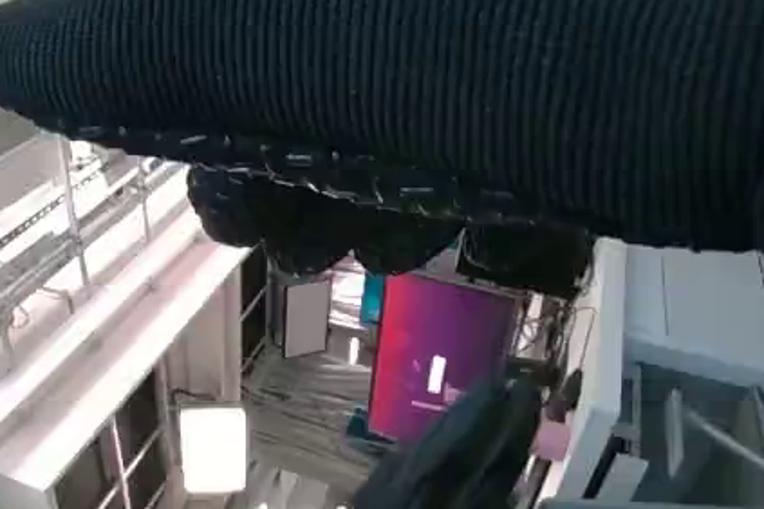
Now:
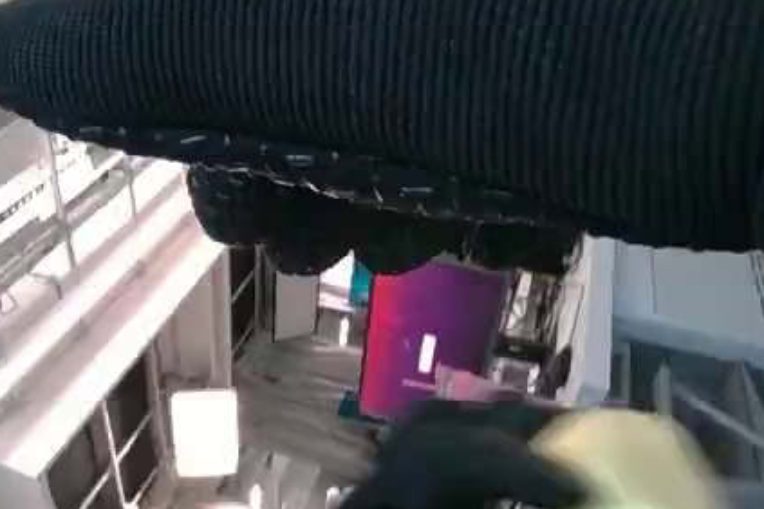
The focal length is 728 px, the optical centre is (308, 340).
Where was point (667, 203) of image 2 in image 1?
on the gripper
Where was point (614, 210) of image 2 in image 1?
on the gripper
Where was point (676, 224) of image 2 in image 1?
on the gripper
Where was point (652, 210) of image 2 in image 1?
on the gripper
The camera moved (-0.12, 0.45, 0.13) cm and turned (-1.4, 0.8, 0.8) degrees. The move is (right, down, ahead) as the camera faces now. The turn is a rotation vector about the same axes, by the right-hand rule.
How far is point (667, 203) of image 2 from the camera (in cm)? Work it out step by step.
Match in image 1: it moves with the camera, so can't triangulate
Depth: about 10.7 cm
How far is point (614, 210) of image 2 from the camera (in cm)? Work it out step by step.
Match in image 1: it moves with the camera, so can't triangulate
Depth: about 11.2 cm
